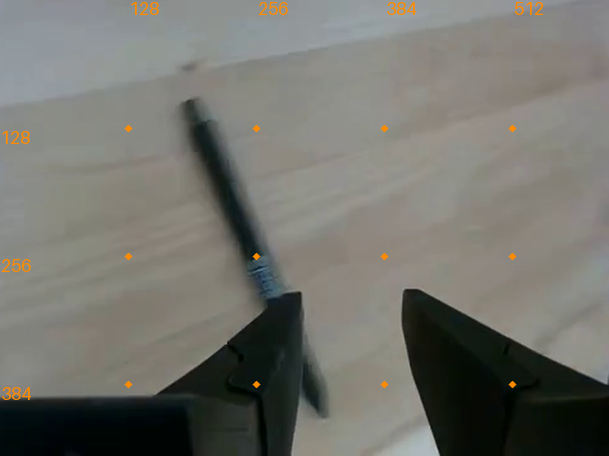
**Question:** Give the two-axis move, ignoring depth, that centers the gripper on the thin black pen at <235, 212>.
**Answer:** Left 0.041 m, then up 0.006 m

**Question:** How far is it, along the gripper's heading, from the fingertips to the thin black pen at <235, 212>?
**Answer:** ~0.063 m

